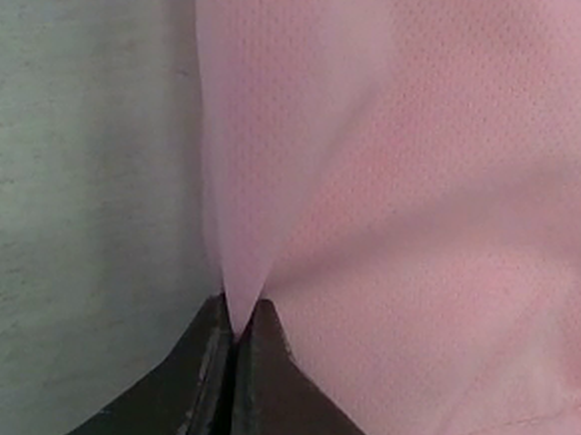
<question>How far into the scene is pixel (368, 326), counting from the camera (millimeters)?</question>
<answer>161 millimetres</answer>
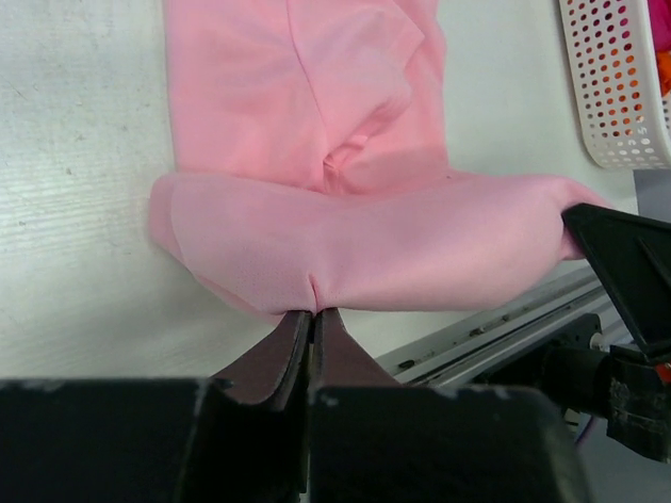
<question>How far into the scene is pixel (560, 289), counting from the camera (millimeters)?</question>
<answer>475 millimetres</answer>
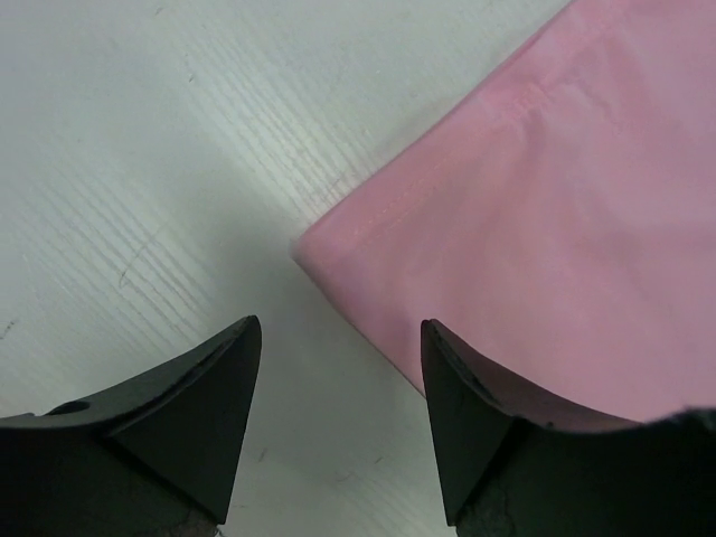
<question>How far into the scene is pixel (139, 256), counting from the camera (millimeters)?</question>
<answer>157 millimetres</answer>
